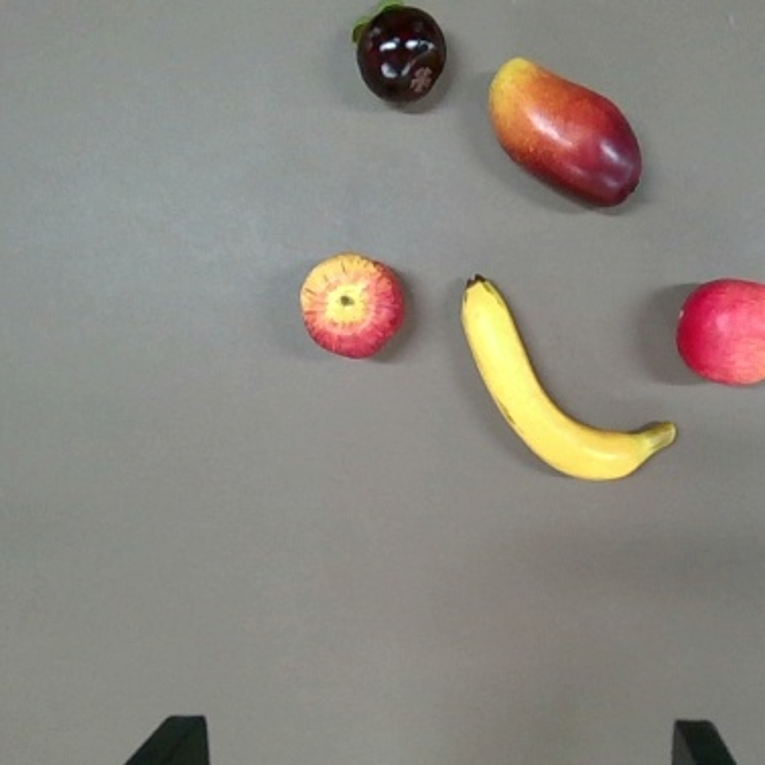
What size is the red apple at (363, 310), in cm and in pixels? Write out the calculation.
Physical span ≈ 6.9 cm
Opposite edges: (304, 281), (397, 328)
Apparent span = √((397 − 304)² + (328 − 281)²) = 104 px
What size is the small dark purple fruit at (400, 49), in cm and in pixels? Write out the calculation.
Physical span ≈ 6.1 cm
Opposite edges: (366, 84), (432, 18)
Apparent span = √((432 − 366)² + (84 − 18)²) = 93 px
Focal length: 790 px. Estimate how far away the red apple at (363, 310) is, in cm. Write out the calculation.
Distance = focal length × physical span / apparent span = 790 × 6.9 / 104 = 52.4 cm
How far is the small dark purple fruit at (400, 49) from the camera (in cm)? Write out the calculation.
Distance = focal length × physical span / apparent span = 790 × 6.1 / 93 = 51.8 cm
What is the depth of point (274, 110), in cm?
56.8
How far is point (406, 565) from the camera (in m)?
0.633
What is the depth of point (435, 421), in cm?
61.1
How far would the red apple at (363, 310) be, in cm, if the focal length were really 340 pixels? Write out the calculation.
Distance = focal length × physical span / apparent span = 340 × 6.9 / 104 = 22.6 cm
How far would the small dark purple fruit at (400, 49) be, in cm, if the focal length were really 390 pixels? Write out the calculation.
Distance = focal length × physical span / apparent span = 390 × 6.1 / 93 = 25.6 cm
